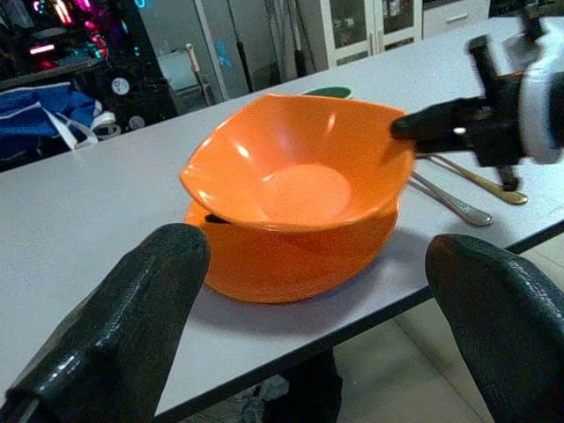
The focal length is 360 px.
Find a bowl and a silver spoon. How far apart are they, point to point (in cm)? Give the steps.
Bowl: at (296, 163), depth ≈ 36.1 cm
Silver spoon: at (469, 213), depth ≈ 31.9 cm
Offset across the image ≈ 16.0 cm
Depth offset = 36.1 - 31.9 = 4.2 cm
Straight-line distance = sqrt(offset across the image^2 + depth offset^2) = sqrt(16.0^2 + 4.2^2) = 16.5 cm
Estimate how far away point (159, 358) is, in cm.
7.5
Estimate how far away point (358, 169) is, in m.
0.326
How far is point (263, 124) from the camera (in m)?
0.357
